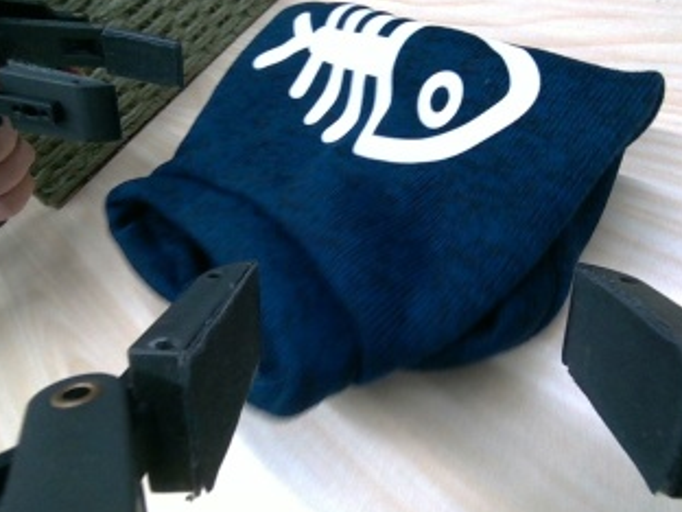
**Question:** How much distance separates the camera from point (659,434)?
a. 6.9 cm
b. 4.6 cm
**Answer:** a

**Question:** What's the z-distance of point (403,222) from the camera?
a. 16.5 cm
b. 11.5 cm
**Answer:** a

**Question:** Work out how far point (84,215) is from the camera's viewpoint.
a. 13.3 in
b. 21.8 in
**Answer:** a

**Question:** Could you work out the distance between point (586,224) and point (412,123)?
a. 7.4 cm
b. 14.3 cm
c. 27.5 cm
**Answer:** a

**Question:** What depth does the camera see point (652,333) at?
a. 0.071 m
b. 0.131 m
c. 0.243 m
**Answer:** a

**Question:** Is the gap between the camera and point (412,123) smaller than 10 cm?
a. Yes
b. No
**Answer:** b

